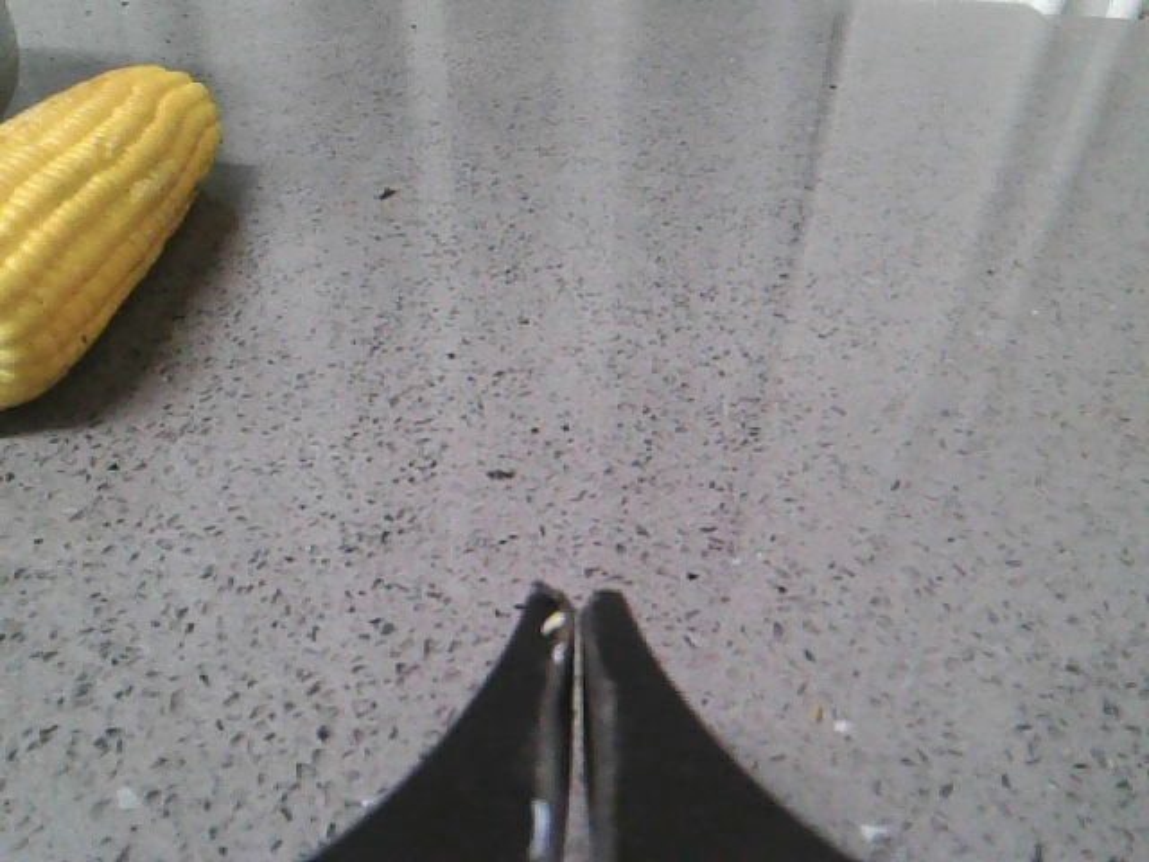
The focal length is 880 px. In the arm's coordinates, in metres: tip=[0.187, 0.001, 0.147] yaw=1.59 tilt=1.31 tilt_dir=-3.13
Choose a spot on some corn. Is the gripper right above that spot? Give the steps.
Corn: pixel (105, 162)
Spot straight below the gripper: (579, 811)
Gap right in the picture ≈ -0.123 m
Gap up in the picture ≈ 0.150 m
Picture right, in the arm's axes = (cos(yaw), sin(yaw)) = (cos(1.59), sin(1.59)) = (-0.019, 1.000)
Picture up, in the arm's axes = (-sin(yaw), cos(yaw)) = (-1.000, -0.019)
Move = gap right * picture right + gap up * picture up = -0.123 * (-0.019, 1.000) + 0.150 * (-1.000, -0.019) = (-0.148, -0.126) m
Target = tip + move = (0.187, 0.001) + (-0.148, -0.126) = (0.039, -0.125) m
Distance to move = sqrt((-0.148)^2 + (-0.126)^2) = 0.194 m
Lined up (within 0.02 m)? 0.194 >= 0.02, so no
